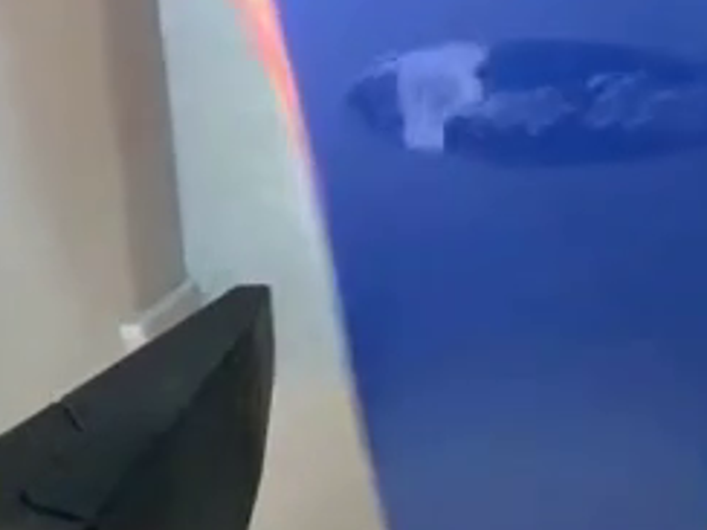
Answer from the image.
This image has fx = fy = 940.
Of the two, the spot at (x=398, y=505) and the spot at (x=447, y=189), the farther is the spot at (x=398, y=505).
Of the two, the spot at (x=543, y=128) and the spot at (x=140, y=265), the farther is the spot at (x=140, y=265).
Of the two, the spot at (x=496, y=123) and the spot at (x=79, y=65), the farther is the spot at (x=79, y=65).
In this image, the depth of the spot at (x=693, y=85) is roughly 6 centimeters.
Going straight from the spot at (x=140, y=265) to the spot at (x=447, y=189) covers 9 centimeters.
